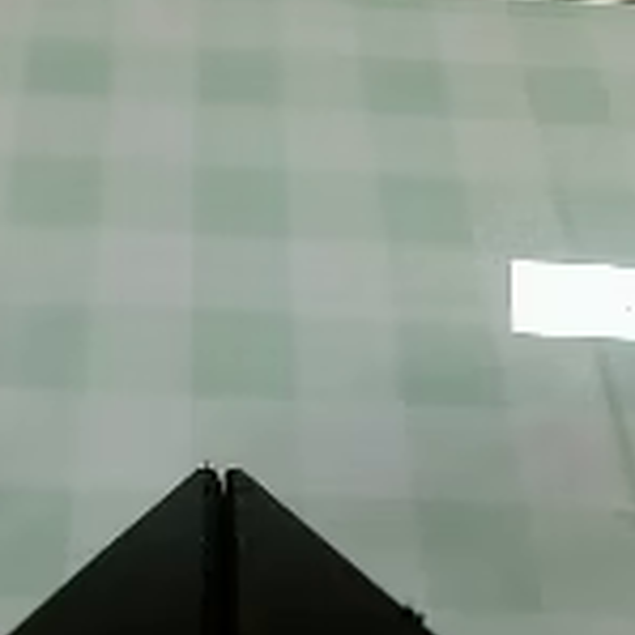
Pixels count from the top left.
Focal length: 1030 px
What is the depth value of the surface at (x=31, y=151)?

About 43.2cm.

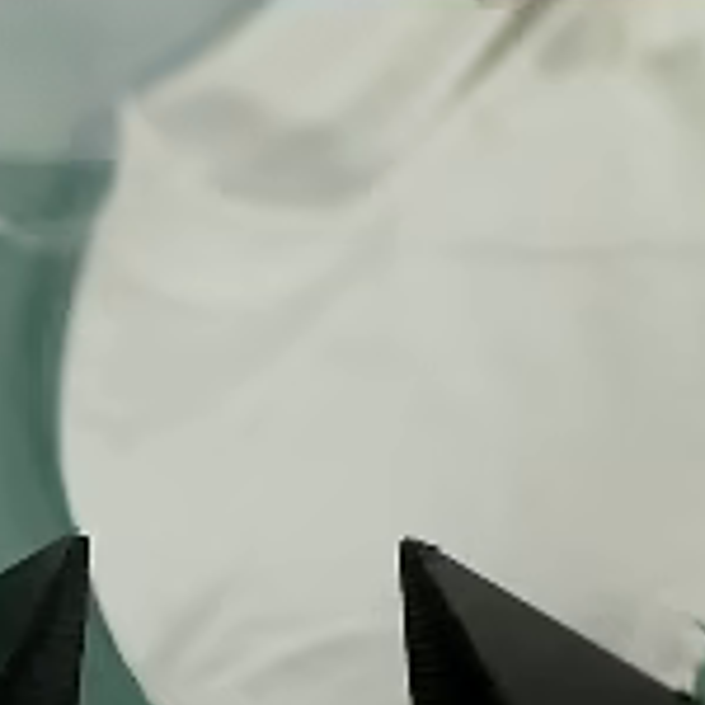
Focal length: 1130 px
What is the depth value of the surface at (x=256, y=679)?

About 35.7cm.

